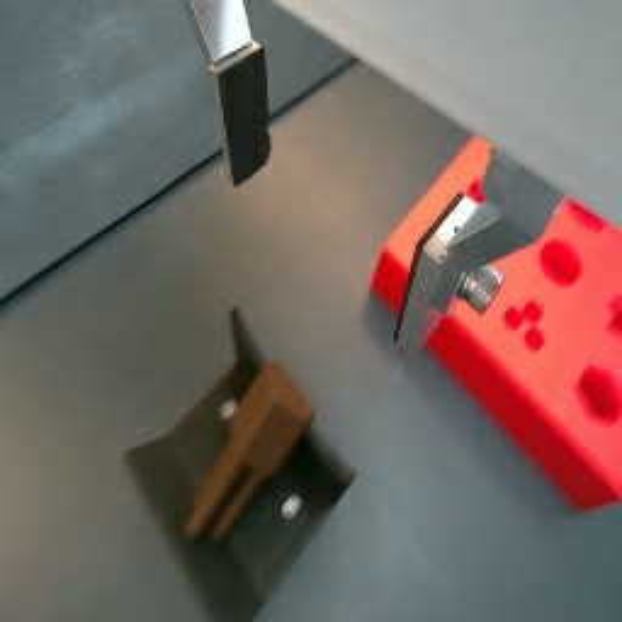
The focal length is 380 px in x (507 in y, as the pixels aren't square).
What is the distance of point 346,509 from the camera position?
0.976ft

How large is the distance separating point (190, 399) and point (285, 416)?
0.396 ft

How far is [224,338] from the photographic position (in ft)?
1.122

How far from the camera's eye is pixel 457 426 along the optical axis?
33.0 cm

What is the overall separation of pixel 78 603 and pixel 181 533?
3.29 inches

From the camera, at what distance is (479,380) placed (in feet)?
1.065

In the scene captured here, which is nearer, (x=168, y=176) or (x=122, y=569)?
(x=122, y=569)

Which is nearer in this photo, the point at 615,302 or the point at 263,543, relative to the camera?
the point at 263,543

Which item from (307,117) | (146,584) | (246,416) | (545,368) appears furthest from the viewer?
(307,117)

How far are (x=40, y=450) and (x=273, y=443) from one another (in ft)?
0.643

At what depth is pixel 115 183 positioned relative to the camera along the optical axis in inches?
14.44

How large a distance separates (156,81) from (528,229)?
38.8 cm

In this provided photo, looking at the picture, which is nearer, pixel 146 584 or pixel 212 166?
pixel 146 584

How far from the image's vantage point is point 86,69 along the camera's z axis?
1.137 feet

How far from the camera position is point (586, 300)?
33.2 centimetres

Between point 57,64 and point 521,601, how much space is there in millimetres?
509

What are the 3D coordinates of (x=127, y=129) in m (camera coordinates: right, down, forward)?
(-0.173, -0.133, 0.369)

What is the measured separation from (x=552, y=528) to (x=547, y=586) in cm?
3.4

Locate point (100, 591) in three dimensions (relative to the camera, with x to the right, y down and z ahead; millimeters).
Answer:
(-142, 148, 263)

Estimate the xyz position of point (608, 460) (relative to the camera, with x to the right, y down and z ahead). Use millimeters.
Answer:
(226, 83, 278)

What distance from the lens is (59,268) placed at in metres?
0.353

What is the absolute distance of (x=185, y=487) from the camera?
0.919 feet

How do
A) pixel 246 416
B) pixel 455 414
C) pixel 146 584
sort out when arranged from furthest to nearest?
pixel 455 414 → pixel 146 584 → pixel 246 416
